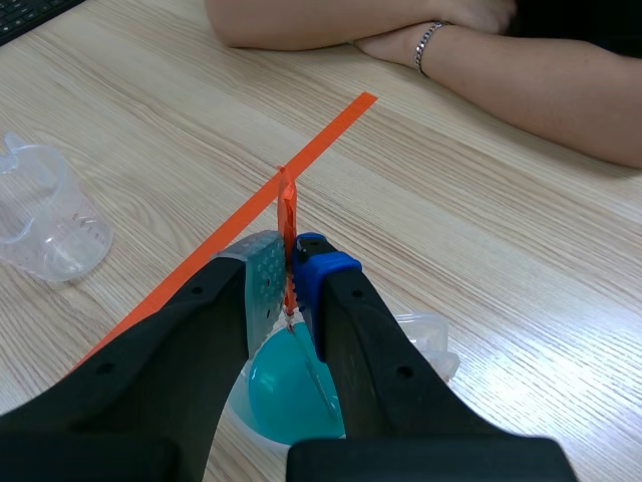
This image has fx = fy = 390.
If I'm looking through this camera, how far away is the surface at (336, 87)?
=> 0.443 metres.
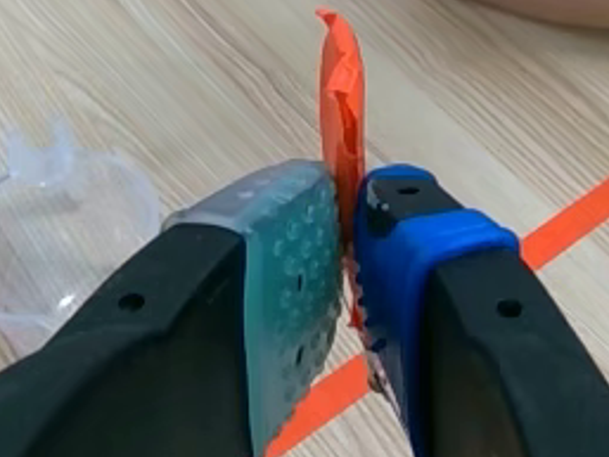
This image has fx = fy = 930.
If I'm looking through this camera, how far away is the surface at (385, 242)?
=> 0.112 metres.
